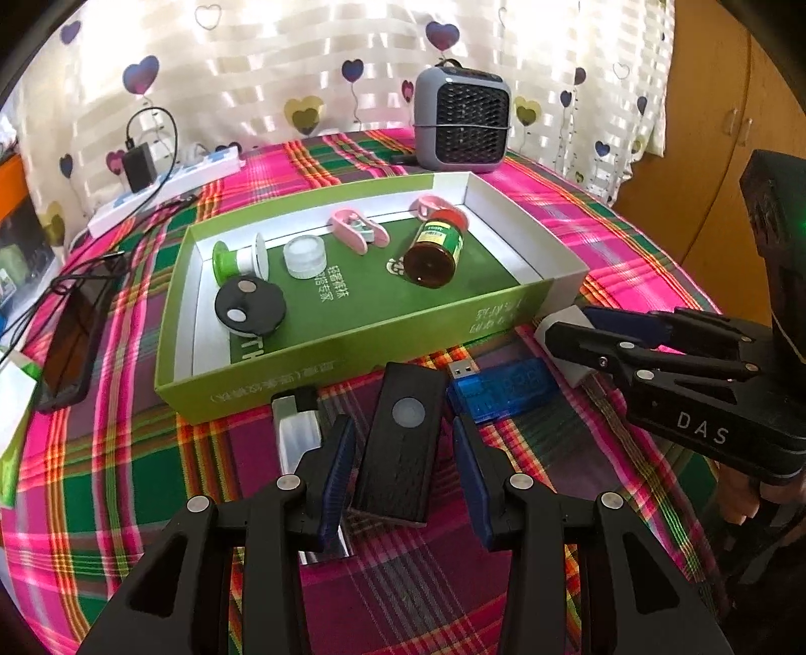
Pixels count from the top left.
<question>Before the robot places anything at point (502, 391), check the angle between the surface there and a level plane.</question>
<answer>approx. 6°</answer>
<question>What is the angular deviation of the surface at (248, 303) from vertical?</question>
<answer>approx. 61°</answer>
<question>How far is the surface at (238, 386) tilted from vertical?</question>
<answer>approx. 0°</answer>
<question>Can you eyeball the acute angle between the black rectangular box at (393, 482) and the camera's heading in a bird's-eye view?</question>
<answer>approx. 7°</answer>
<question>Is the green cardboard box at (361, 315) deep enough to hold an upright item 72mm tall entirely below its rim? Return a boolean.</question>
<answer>false</answer>
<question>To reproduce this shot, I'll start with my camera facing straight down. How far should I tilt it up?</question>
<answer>approx. 41°</answer>
